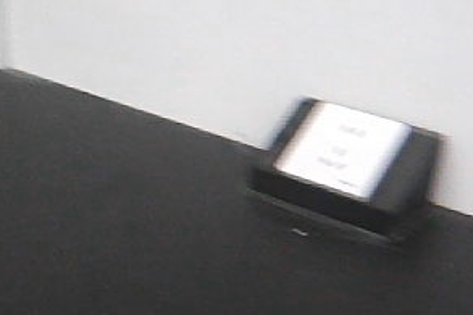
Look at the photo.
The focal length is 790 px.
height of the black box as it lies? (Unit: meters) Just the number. 0.064
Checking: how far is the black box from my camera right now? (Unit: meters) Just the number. 0.677
